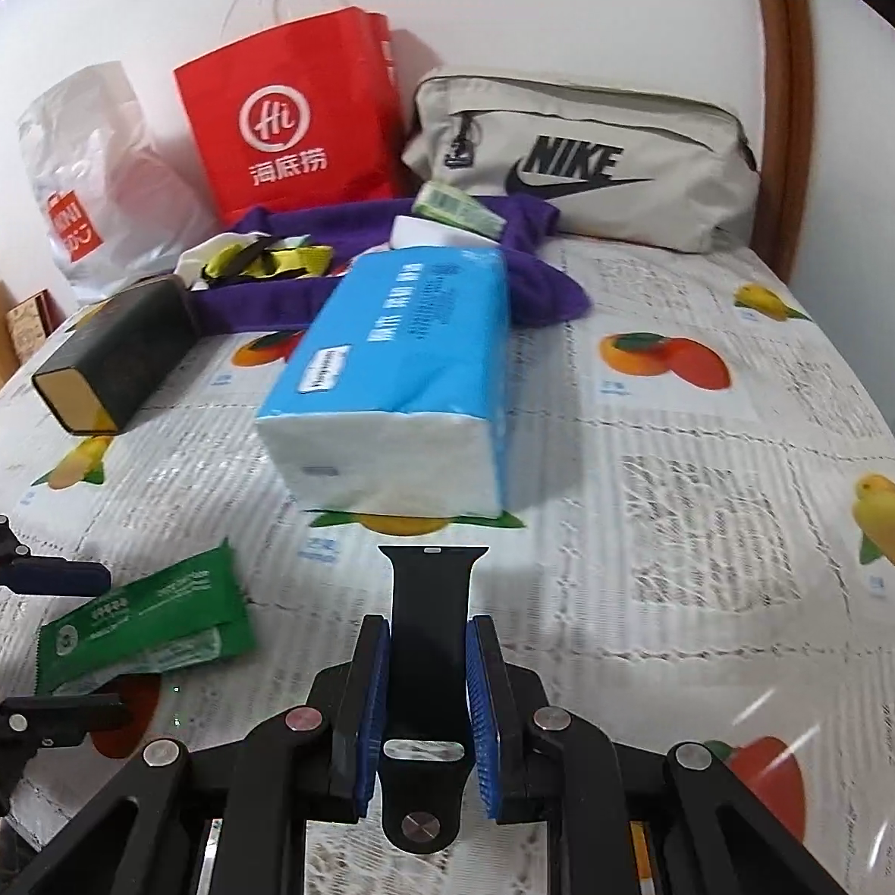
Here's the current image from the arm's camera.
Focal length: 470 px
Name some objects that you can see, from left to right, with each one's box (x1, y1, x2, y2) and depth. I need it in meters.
- black box: [32, 275, 199, 435]; 0.236 m
- green packet: [36, 541, 255, 695]; 0.168 m
- purple cloth: [191, 195, 591, 334]; 0.264 m
- blue tissue pack: [257, 247, 509, 518]; 0.154 m
- white Nike bag: [404, 68, 758, 253]; 0.309 m

